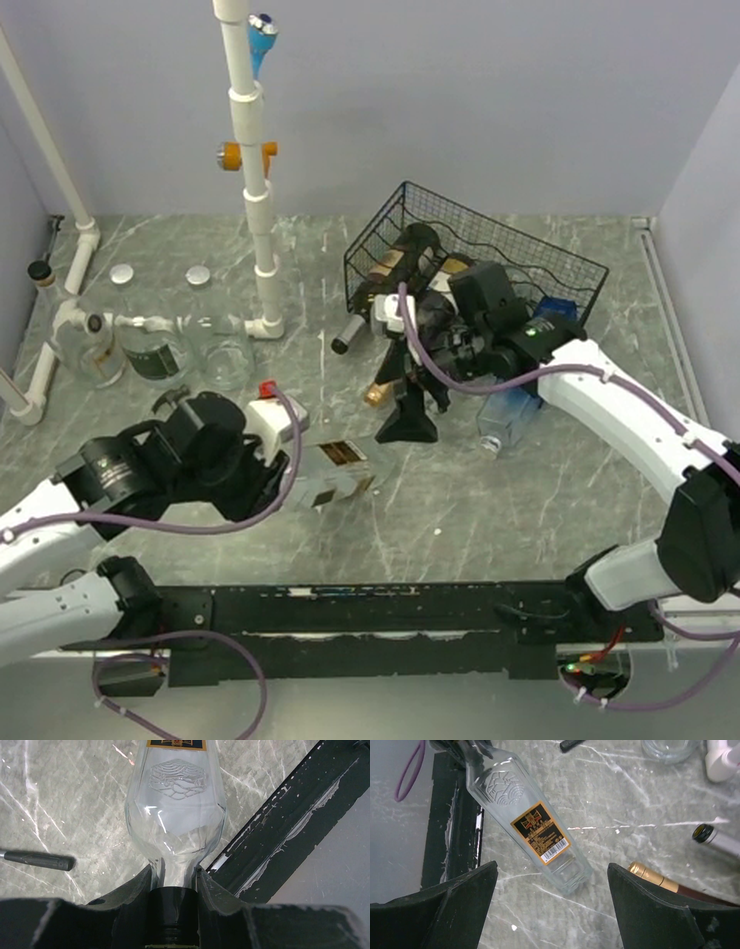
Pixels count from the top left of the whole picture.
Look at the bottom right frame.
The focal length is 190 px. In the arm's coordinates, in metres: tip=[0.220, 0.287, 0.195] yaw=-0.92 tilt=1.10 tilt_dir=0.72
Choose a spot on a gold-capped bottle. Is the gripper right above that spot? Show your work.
Gold-capped bottle: pixel (649, 874)
Going straight down, the gripper lands at: (566, 875)
Gap right in the picture: about 0.110 m
Gap up in the picture: about 0.001 m
Picture right, in the arm's axes = (cos(yaw), sin(yaw)) = (cos(-0.92), sin(-0.92)) = (0.606, -0.796)
Picture up, in the arm's axes = (-sin(yaw), cos(yaw)) = (0.796, 0.606)
Move = gap right * picture right + gap up * picture up = 0.110 * (0.606, -0.796) + 0.001 * (0.796, 0.606) = (0.067, -0.087) m
Target = tip + move = (0.220, 0.287) + (0.067, -0.087) = (0.287, 0.200) m
Distance to move = sqrt(0.067^2 + (-0.087)^2) = 0.110 m
Lined up (within 0.02 m)? 0.110 >= 0.02, so no
